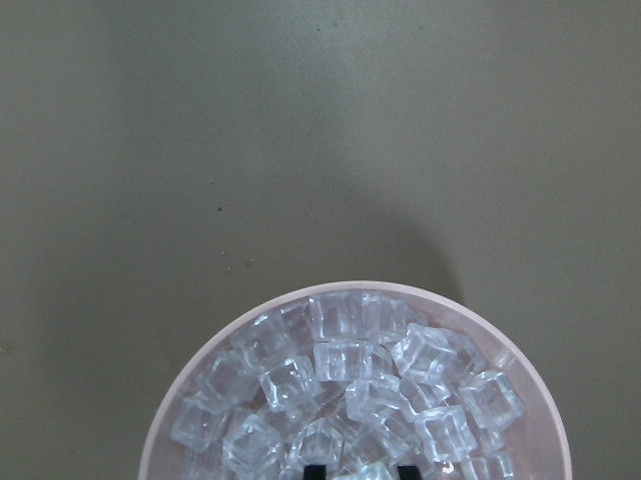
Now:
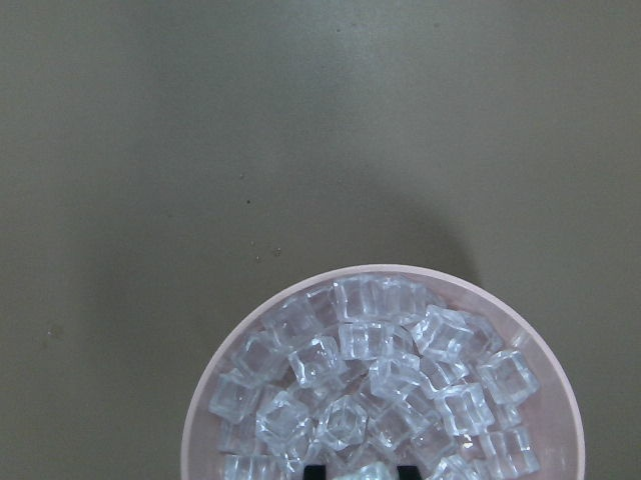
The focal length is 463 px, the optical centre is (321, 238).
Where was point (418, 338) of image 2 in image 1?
[398, 358]
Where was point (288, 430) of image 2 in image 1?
[258, 458]
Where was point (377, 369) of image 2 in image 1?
[354, 390]
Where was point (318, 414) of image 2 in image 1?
[291, 438]
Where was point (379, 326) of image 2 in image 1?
[357, 345]
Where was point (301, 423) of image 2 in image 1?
[273, 449]
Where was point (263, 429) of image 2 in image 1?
[231, 457]
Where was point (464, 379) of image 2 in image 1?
[445, 401]
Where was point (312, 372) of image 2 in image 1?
[285, 395]
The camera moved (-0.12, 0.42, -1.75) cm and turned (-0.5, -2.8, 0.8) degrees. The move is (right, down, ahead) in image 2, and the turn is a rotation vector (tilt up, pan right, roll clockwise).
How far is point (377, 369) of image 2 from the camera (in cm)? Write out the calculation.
In image 1: (354, 390)
Lens distortion: small
Without the rotation = (354, 390) rotated by (0.5, 2.8, -0.8) degrees = (379, 386)
Shift in y = 386 - 369 = 17 px
Pixels from centre = 386 - 238 = 148 px
Depth = (focal length * move down - pixels from centre * move ahead) / shift = (463 * 0.42 - 148 * (-1.75)) / 17 = (194.46 - (-259)) / 17 = 453.46 / 17 = 26.7 cm
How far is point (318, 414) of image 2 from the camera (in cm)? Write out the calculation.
In image 1: (291, 438)
Lens distortion: small
Without the rotation = (291, 438) rotated by (0.5, 2.8, -0.8) degrees = (316, 433)
Shift in y = 433 - 414 = 19 px
Pixels from centre = 433 - 238 = 195 px
Depth = (focal length * move down - pixels from centre * move ahead) / shift = (463 * 0.42 - 195 * (-1.75)) / 19 = (194.46 - (-341.25)) / 19 = 535.71 / 19 = 28.2 cm
